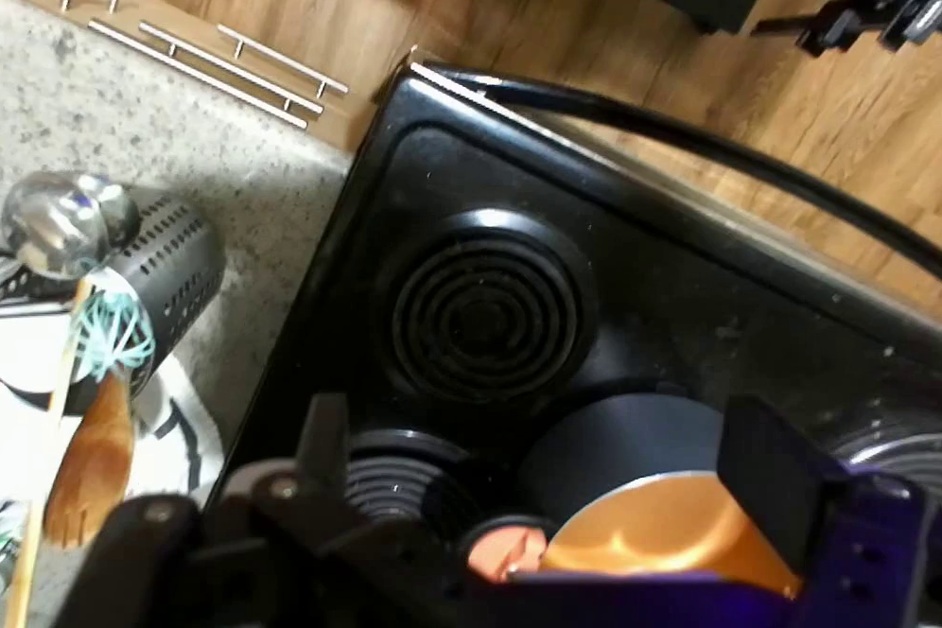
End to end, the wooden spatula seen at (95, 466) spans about 0.105 m.
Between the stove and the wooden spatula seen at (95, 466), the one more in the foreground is the wooden spatula.
